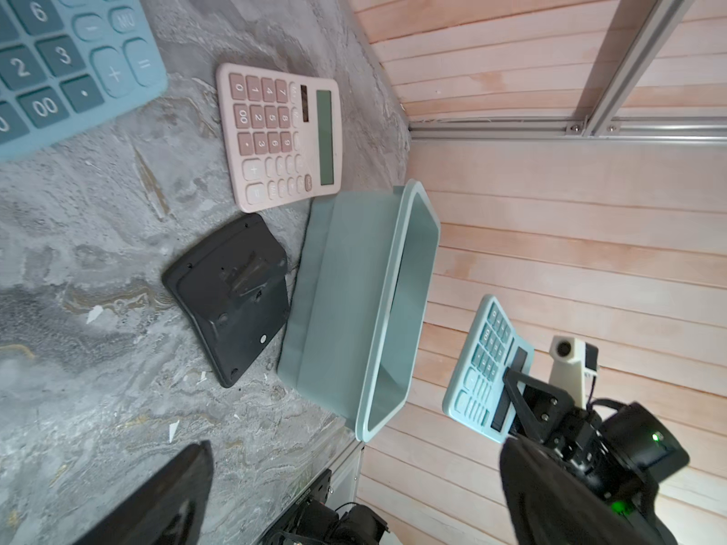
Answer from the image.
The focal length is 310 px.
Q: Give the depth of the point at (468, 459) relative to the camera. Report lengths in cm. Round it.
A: I'd say 74 cm.
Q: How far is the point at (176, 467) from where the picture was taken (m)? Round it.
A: About 0.08 m.
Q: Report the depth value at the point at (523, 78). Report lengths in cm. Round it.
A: Looks like 56 cm.
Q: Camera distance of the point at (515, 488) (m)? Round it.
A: That's 0.09 m.
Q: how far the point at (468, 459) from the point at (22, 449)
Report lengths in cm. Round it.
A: About 79 cm.
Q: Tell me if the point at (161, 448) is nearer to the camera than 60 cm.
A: Yes.
